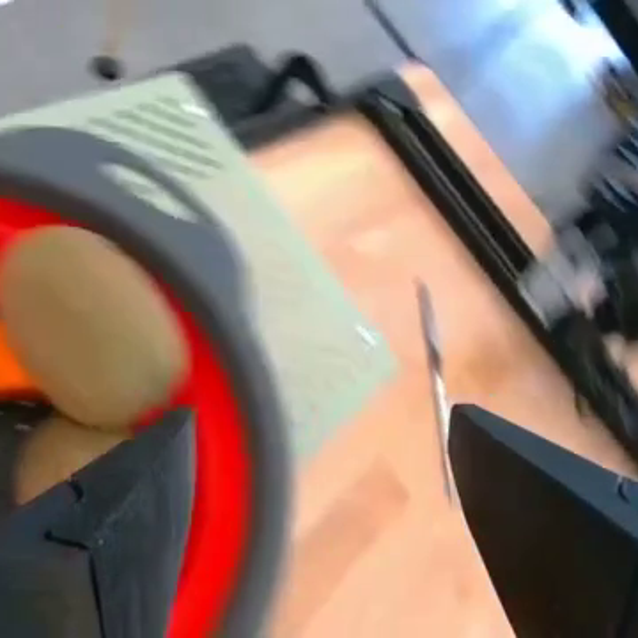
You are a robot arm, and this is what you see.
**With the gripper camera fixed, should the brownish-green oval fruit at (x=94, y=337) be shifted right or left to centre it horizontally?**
Right

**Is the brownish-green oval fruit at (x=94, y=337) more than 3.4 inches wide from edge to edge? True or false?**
False

